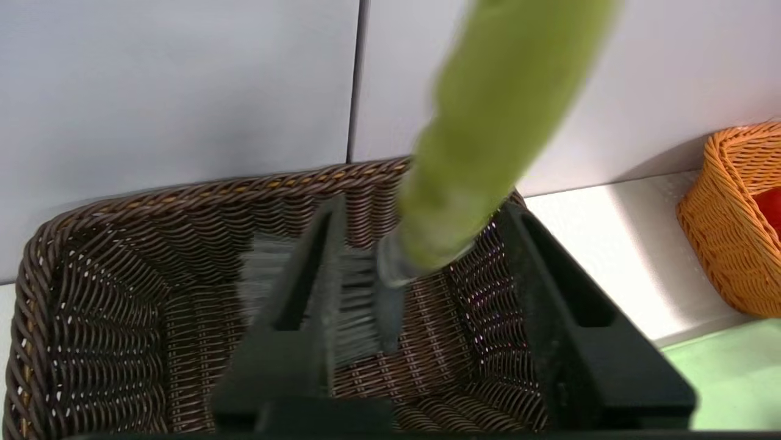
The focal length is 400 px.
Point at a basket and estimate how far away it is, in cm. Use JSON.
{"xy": [733, 239], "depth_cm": 34.8}
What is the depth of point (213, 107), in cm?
19.0
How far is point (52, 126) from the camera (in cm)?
17.8
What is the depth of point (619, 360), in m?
0.080
